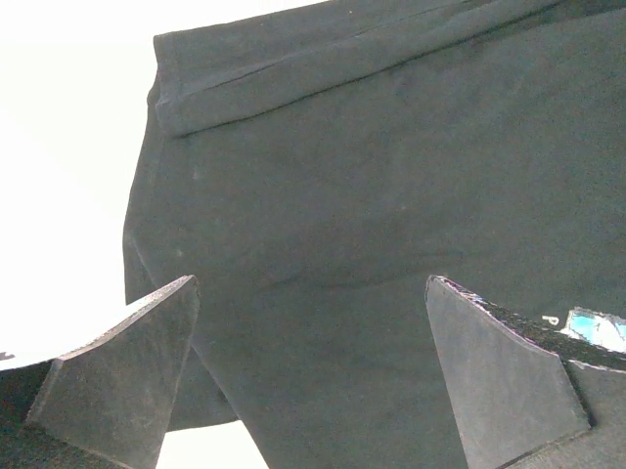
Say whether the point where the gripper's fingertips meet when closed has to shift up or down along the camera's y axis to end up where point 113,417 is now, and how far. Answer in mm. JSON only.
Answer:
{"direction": "down", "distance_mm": 24}

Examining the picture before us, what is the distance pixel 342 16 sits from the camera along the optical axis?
0.33 m

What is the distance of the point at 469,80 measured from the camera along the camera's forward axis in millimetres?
298

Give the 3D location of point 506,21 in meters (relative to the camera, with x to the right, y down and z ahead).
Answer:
(0.148, -0.170, 0.294)

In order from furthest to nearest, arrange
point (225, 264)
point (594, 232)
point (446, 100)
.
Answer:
1. point (225, 264)
2. point (446, 100)
3. point (594, 232)

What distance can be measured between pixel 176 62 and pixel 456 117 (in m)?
0.24

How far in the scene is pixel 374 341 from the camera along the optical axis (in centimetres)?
29.6

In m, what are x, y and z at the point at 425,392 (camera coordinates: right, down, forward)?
(0.082, 0.112, 0.282)

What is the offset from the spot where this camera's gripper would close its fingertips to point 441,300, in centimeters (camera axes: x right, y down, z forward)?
(4.5, 0.3, -1.7)

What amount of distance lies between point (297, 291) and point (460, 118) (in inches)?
7.39

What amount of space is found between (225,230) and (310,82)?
0.490ft

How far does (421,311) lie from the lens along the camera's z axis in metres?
0.29

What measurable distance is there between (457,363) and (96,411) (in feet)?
0.32

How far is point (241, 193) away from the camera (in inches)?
13.42

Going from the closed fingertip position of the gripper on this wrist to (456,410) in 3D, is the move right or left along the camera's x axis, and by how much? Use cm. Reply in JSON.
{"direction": "right", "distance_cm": 4.5}

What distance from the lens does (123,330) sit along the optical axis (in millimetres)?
92

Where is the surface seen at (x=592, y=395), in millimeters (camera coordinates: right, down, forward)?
(44, 24, 60)

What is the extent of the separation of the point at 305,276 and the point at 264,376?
90 mm

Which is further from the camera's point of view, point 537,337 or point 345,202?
point 345,202

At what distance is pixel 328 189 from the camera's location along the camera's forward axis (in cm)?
31.9

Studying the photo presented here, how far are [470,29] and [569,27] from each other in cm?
6.9

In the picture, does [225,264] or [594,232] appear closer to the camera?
[594,232]

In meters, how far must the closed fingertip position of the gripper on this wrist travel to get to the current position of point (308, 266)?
0.17

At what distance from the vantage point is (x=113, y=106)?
0.39 meters

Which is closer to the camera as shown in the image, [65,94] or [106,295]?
[106,295]

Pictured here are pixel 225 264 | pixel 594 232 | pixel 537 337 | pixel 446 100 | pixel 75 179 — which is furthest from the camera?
pixel 75 179

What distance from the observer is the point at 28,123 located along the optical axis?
422 millimetres
